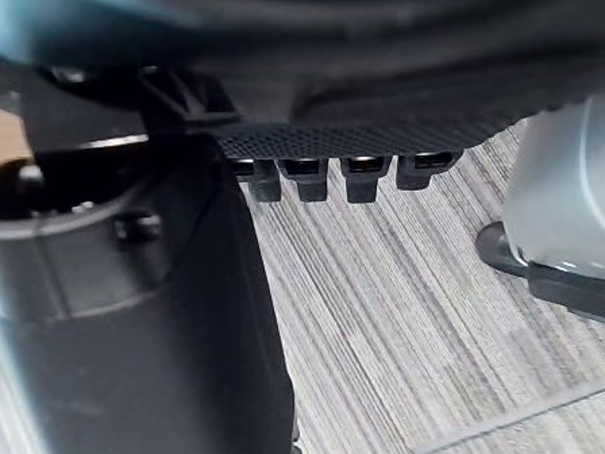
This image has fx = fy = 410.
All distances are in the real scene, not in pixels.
distance between the point at (224, 164) and the point at (262, 124): 9 mm.
viewer distance to the point at (238, 50): 47 mm.
3D dist the point at (31, 134) to the point at (409, 274): 584 mm.
